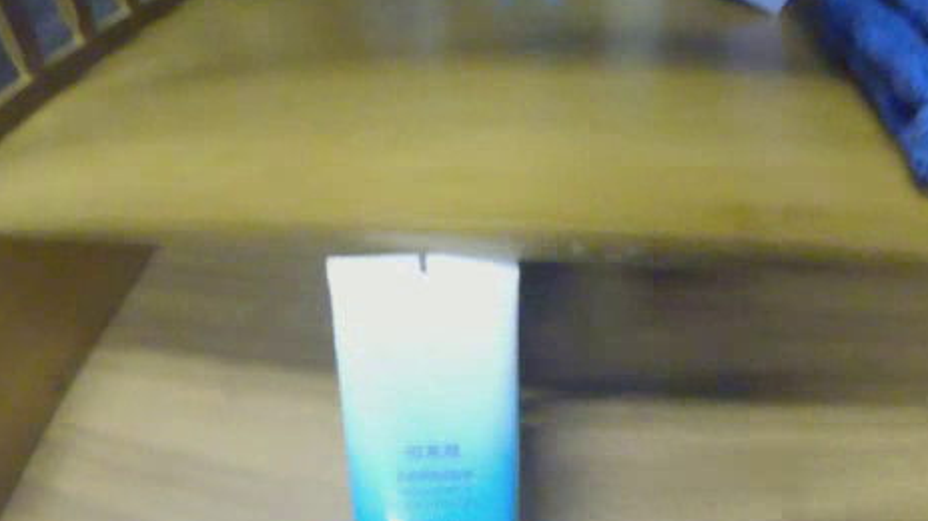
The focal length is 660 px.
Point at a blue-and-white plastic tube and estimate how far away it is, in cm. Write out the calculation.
Pixel: (425, 459)
Edge pixels: (349, 487), (518, 487)
Apparent size = 518 - 349 = 169 px
True size ≈ 3.4 cm
Depth = focal length · true size / apparent size = 660 · 3.4 / 169 = 13.3 cm
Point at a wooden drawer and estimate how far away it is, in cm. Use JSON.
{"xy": [548, 499], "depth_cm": 22.7}
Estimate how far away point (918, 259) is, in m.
0.140
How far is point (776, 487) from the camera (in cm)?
21.4
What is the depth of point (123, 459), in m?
0.261
